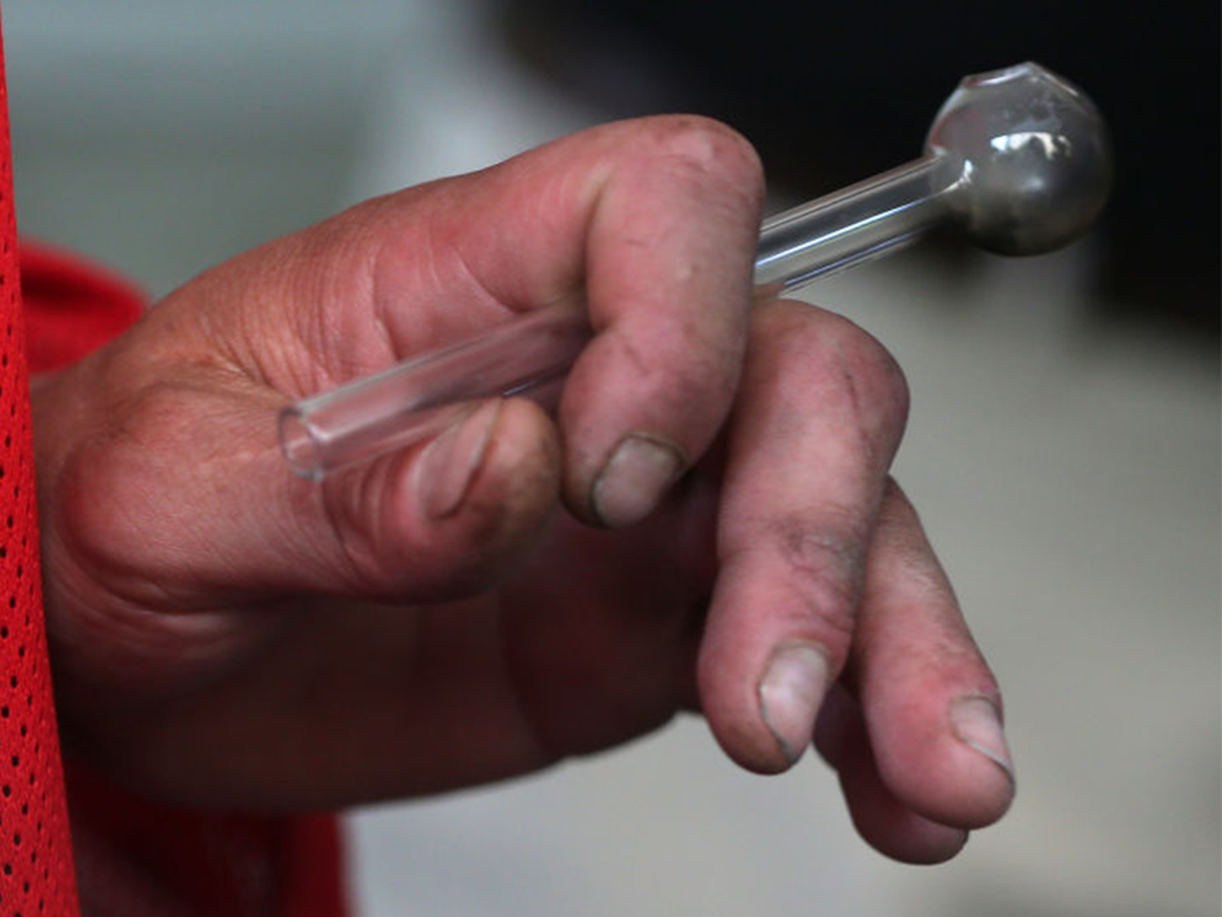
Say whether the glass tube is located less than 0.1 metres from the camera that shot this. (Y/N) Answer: N
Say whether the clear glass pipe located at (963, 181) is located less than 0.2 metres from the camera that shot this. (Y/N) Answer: N
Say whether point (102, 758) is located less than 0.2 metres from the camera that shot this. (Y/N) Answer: N
